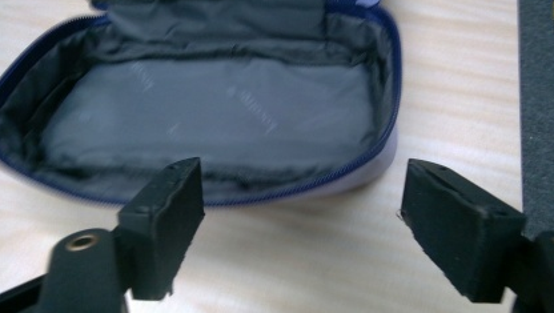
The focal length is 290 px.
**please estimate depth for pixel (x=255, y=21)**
That's 0.204m.

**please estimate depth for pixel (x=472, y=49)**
That's 0.191m.

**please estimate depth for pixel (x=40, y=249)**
That's 0.169m.

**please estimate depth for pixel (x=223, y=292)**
That's 0.149m.

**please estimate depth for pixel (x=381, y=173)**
That's 0.164m.

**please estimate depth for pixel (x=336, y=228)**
That's 0.155m.

